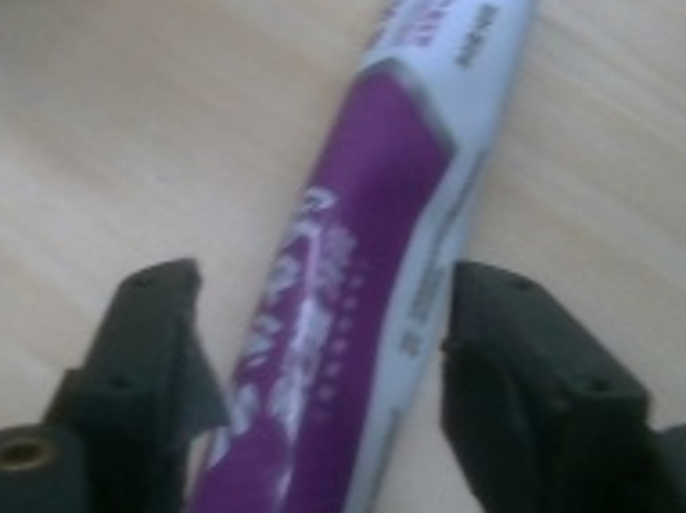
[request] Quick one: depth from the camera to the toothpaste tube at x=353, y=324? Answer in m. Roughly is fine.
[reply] 0.14 metres
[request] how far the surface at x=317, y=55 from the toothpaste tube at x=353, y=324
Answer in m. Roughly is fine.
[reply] 0.08 metres
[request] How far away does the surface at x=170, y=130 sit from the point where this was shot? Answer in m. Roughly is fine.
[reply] 0.18 metres
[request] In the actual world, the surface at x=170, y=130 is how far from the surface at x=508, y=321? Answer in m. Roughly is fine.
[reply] 0.12 metres
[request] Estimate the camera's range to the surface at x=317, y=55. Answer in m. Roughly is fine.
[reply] 0.19 metres
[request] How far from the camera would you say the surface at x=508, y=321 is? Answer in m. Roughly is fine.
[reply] 0.09 metres
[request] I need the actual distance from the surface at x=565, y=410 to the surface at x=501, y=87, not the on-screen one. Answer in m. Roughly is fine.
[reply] 0.11 metres
